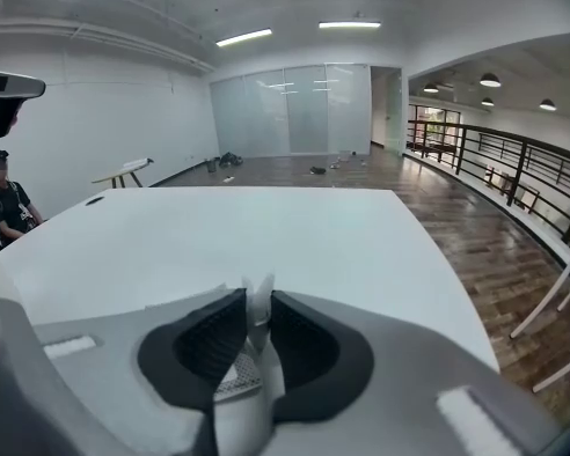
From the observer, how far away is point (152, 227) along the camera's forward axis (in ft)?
0.73

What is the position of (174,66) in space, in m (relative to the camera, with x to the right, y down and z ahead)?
(-2.295, -3.482, 2.413)

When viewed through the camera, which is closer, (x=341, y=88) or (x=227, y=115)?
(x=341, y=88)

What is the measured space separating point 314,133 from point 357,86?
153.0 cm

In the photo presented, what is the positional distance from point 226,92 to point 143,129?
2444mm

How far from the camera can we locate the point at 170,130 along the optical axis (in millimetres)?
2815

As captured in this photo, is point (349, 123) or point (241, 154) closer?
point (349, 123)

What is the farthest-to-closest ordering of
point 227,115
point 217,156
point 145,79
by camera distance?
point 217,156, point 227,115, point 145,79

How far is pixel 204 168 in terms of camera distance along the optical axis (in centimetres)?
378.6

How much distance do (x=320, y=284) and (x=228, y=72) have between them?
16.959ft

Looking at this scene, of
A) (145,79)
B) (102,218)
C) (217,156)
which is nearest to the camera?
(102,218)

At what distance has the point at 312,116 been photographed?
3.73 m

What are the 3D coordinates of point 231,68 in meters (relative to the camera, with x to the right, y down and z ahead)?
(-1.223, -3.932, 3.203)

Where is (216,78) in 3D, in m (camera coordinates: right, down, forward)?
(-1.667, -3.837, 3.343)

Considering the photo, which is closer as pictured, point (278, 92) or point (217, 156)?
point (278, 92)

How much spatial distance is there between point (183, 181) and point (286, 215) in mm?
3467

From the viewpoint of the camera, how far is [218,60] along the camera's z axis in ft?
10.10

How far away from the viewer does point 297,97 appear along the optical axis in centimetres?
352.6

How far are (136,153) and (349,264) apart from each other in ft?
11.45

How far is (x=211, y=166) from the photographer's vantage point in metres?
3.37

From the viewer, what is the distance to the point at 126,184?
84.82 inches

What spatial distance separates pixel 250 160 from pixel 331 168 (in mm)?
2136

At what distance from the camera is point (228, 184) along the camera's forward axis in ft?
8.48
